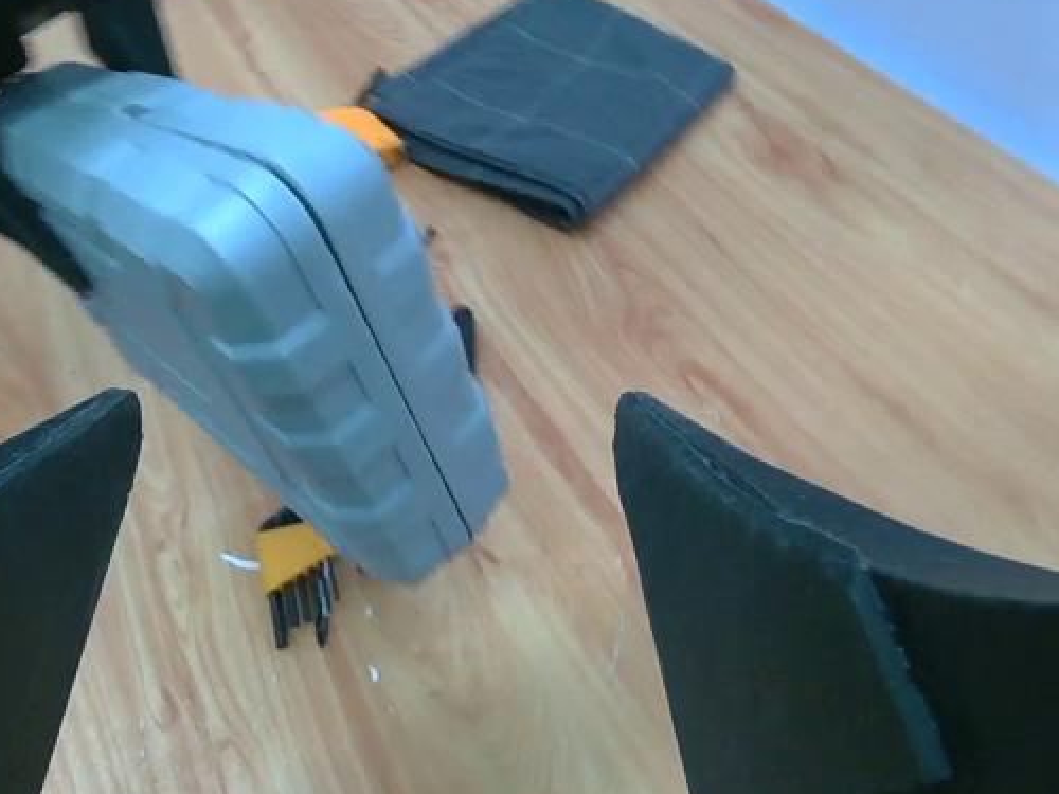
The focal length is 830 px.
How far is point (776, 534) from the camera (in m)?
0.086
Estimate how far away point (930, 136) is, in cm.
60.2
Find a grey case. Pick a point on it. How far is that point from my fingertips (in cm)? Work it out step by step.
Where the fingertips would meet: pixel (373, 412), depth ≈ 14.9 cm
Grey case: pixel (248, 244), depth ≈ 14.6 cm
Forward = object depth − fingertip depth = 14.6 − 14.9 = -0.3 cm
Right of the fingertips ≈ -2.2 cm
Down from the fingertips ≈ -3.0 cm
Distance = √(forward² + right² + down²) = √((-0.3)² + (-2.2)² + (-3.0)²) = 3.7 cm
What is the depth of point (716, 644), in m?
0.102
